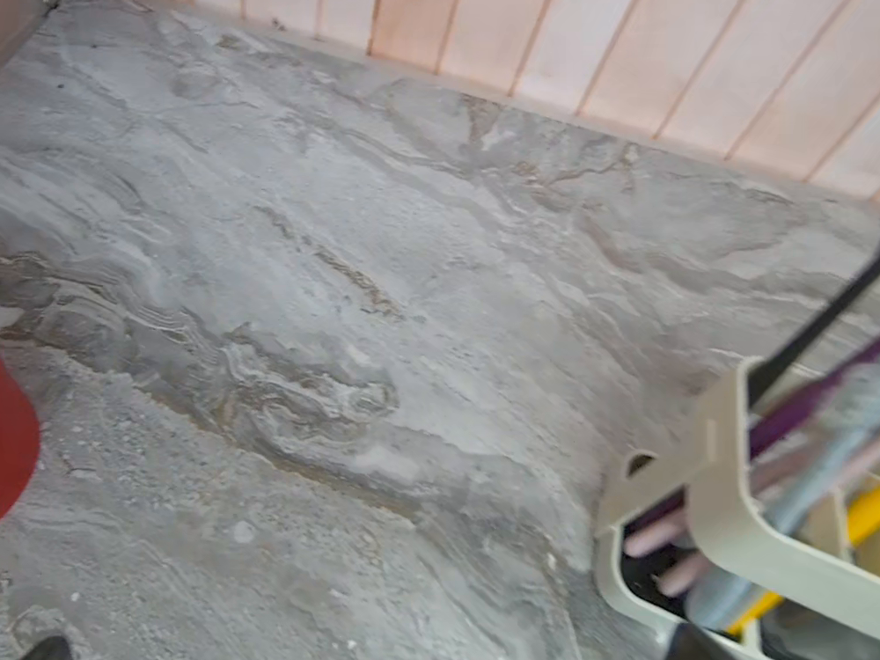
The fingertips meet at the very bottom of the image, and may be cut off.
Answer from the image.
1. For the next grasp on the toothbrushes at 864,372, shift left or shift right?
Right.
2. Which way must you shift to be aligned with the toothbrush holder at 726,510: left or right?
Right.
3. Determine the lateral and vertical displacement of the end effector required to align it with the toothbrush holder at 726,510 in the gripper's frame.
Right by 13.3 centimeters / down by 7.1 centimeters.
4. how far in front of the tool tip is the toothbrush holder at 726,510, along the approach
10.4 centimeters.
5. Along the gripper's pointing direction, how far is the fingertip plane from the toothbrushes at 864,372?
9.8 centimeters.
